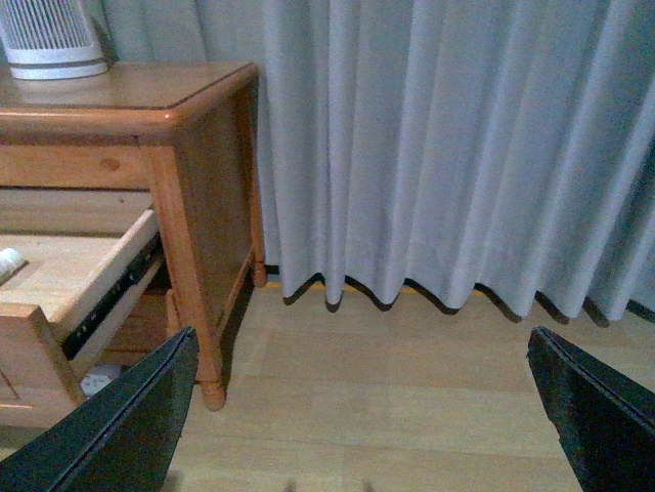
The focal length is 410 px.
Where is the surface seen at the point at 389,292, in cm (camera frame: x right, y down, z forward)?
(13.4, 9.1, 89.0)

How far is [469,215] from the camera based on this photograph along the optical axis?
76.2cm

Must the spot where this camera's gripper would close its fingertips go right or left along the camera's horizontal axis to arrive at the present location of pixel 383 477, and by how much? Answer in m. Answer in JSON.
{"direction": "right", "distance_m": 0.075}

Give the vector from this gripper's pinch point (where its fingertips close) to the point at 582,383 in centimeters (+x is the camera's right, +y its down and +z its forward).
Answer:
(4.3, 0.4, -1.9)

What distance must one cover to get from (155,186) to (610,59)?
675mm

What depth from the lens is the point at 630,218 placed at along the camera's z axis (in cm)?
76.3

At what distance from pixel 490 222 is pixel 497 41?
0.322 meters

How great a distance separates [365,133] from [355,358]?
43.4 centimetres

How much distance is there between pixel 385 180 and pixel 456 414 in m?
0.440

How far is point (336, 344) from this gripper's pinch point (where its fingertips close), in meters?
0.759

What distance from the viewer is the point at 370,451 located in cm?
64.0

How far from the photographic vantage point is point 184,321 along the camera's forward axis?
0.550 metres

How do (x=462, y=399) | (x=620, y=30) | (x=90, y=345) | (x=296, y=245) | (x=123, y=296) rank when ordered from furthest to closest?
(x=296, y=245), (x=462, y=399), (x=620, y=30), (x=123, y=296), (x=90, y=345)

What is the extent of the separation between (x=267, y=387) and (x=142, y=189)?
43.8cm

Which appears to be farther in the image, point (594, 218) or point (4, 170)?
point (594, 218)

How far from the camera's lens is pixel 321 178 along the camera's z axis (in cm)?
82.3

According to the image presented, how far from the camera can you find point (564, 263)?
2.763 feet

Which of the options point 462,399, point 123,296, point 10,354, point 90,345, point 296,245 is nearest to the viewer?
point 10,354

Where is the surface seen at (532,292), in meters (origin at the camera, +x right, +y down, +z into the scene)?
(0.413, 0.084, 0.817)

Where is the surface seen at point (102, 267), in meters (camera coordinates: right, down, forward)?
(-0.220, 0.016, 0.397)

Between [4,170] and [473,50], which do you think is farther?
[473,50]

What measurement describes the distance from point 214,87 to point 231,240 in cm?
25.6

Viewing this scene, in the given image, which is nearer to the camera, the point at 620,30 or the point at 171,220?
the point at 171,220

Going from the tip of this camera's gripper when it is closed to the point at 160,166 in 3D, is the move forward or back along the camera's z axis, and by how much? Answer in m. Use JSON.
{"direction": "forward", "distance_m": 0.338}

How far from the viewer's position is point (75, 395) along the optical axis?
1.100 feet

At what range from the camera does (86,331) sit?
1.208ft

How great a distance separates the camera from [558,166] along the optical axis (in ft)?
2.288
